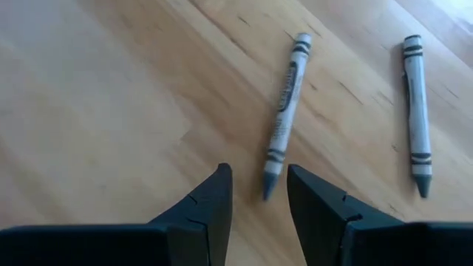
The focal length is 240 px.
Prompt: how far left-right is the grey-blue crayon seen at x=301, y=49 relative to the hand
Report lengths in cm. Just the number. Use signs: + is right.
Response: +2.2

Prompt: Still short of the grey-blue crayon seen at x=301, y=49 after the jaws advance 2.4cm straight ahead? (yes/no)
Response: Yes.

Prompt: Does the hand have to go higher or lower in its camera image to point at the grey-blue crayon seen at x=301, y=49?
Response: up

